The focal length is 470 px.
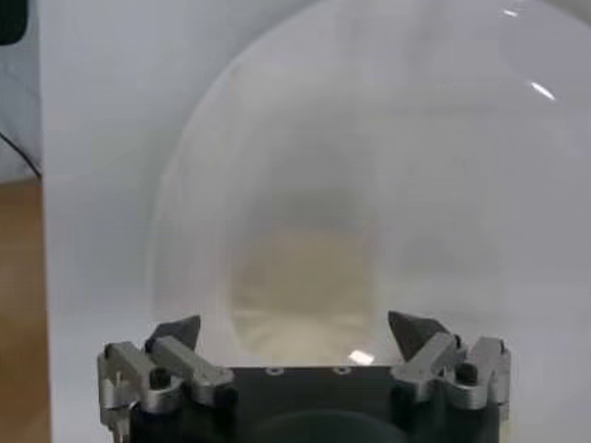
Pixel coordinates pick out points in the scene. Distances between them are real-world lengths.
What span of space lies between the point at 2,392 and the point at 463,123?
43.69 inches

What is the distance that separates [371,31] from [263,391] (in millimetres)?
195

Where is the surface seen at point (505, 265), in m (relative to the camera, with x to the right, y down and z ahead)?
(0.125, 0.026, 0.281)

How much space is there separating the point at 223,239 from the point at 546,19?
215 mm

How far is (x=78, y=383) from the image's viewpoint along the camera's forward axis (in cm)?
27.2

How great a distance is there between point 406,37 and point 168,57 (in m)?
0.136

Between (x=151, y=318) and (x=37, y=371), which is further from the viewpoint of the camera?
(x=37, y=371)

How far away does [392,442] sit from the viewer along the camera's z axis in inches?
5.04

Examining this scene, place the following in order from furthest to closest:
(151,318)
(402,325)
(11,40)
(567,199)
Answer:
(11,40), (567,199), (151,318), (402,325)

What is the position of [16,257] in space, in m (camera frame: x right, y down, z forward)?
(-0.596, 0.077, 0.960)

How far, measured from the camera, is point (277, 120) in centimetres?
25.7

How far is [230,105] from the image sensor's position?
247 mm

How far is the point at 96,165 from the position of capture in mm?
268

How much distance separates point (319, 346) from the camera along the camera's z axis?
27.7 centimetres

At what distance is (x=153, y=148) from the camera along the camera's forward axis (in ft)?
0.886

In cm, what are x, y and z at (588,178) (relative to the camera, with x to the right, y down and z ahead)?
(17.1, -2.5, 27.7)

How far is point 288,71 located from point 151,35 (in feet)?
0.285

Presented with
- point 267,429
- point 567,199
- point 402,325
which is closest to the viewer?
point 267,429

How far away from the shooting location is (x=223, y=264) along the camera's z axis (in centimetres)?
26.4

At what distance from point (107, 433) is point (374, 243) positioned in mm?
197

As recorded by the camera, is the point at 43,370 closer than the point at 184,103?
No

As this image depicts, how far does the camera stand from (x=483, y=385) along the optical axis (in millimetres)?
150
